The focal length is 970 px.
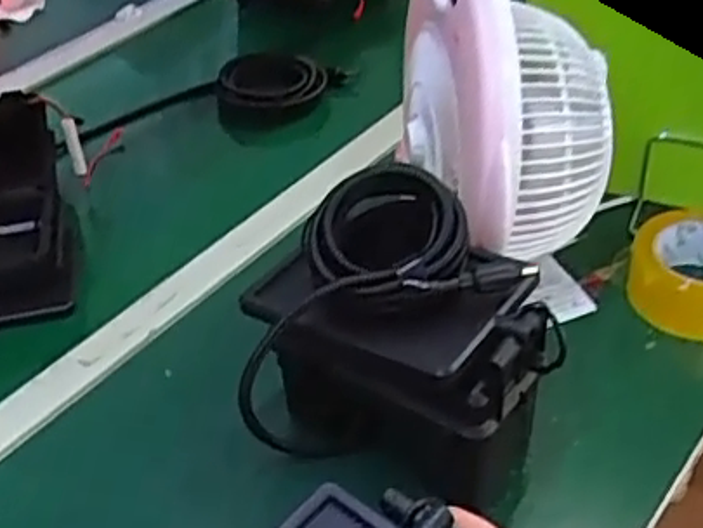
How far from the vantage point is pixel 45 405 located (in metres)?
0.71

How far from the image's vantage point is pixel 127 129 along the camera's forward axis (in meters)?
1.00

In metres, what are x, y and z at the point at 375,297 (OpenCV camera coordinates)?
(0.015, 0.020, 0.581)

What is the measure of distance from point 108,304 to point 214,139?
19.9 cm

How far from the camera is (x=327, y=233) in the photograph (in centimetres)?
60.0

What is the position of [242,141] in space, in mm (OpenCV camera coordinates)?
(-112, -125, 991)

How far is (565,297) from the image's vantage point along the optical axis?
0.78 meters

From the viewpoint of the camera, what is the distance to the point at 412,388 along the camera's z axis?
572mm

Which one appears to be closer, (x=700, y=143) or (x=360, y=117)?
(x=700, y=143)

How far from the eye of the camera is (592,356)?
768 millimetres

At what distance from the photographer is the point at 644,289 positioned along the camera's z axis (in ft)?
2.49

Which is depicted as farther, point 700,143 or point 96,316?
point 96,316

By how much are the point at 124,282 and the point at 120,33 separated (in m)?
0.31

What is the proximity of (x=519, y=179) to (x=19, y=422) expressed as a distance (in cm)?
39.6

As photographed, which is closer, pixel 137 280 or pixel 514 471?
pixel 514 471

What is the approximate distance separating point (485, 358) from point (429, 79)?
286 mm

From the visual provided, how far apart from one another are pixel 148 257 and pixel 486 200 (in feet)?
1.55

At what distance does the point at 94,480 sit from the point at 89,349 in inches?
4.69

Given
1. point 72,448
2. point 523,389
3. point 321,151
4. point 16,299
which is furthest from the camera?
point 321,151

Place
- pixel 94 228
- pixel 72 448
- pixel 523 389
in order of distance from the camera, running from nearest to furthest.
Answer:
pixel 523 389 → pixel 72 448 → pixel 94 228

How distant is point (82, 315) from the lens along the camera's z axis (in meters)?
0.99

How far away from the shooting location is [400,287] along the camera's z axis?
58.4cm

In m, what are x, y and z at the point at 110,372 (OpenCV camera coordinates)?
(-0.186, 0.084, 0.746)
